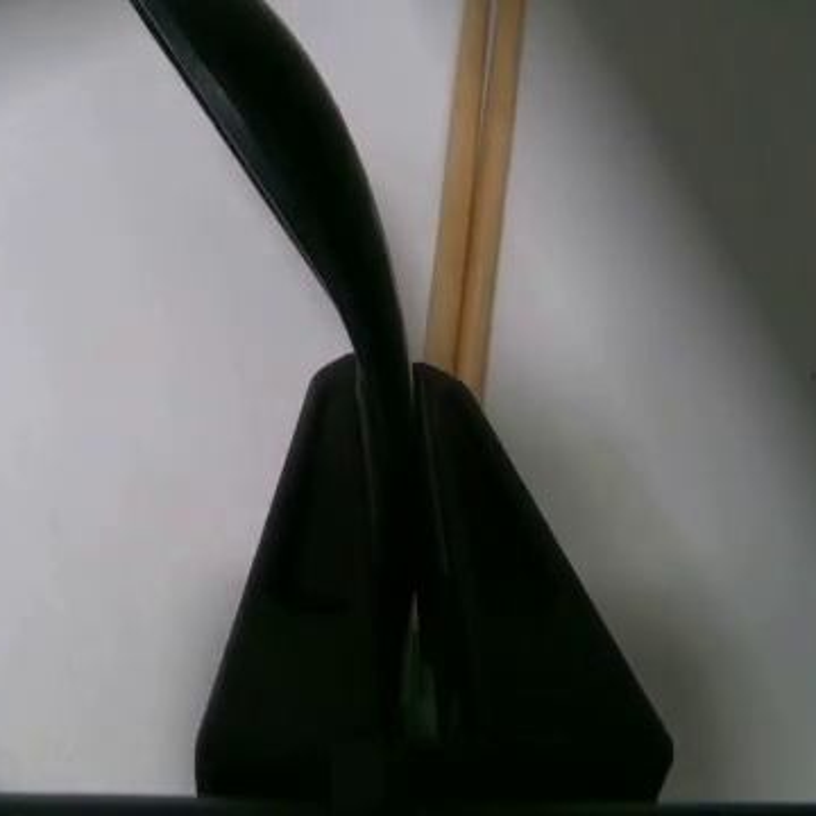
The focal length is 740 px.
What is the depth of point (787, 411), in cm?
17.0
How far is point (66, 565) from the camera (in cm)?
16.5
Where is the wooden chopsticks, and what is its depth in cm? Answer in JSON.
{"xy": [483, 157], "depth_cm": 17.5}
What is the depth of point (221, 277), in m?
0.170
